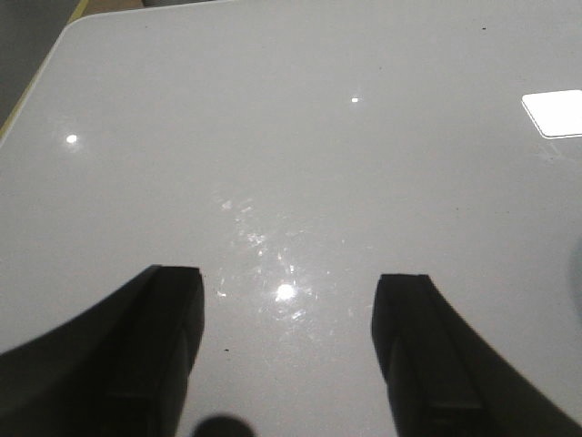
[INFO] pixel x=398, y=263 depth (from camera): 14.9 inches
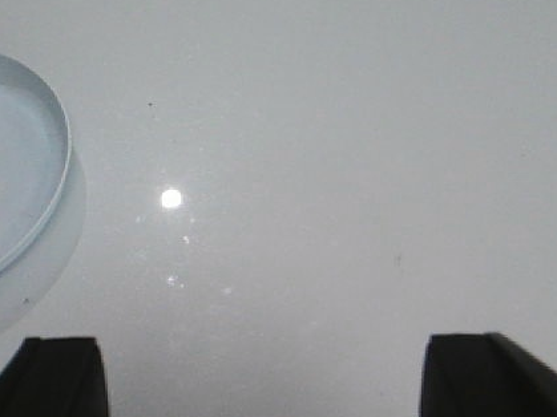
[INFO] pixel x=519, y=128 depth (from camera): 16.1 inches
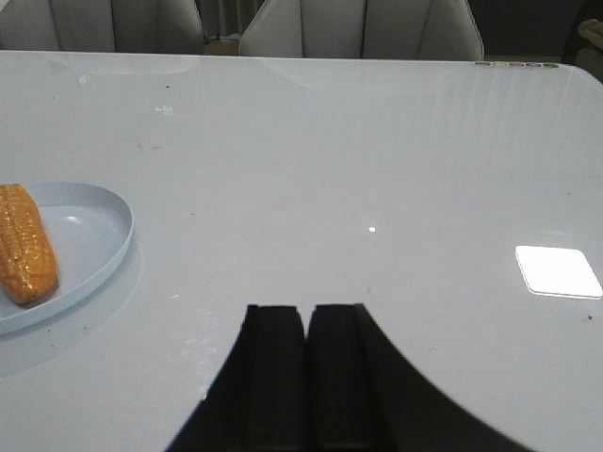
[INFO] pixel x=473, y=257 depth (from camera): 14.9 inches
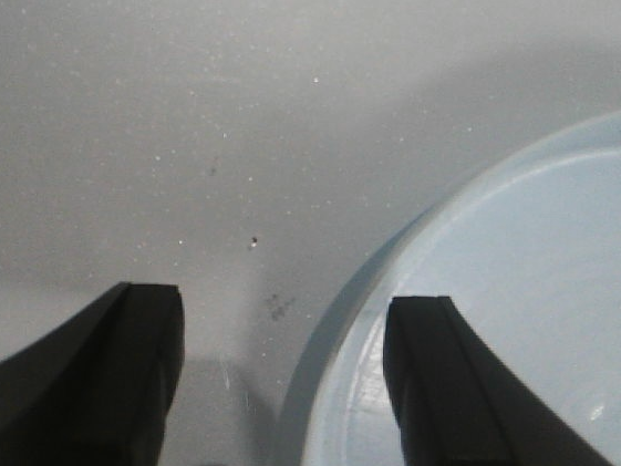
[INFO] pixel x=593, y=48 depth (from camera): 5.8 inches
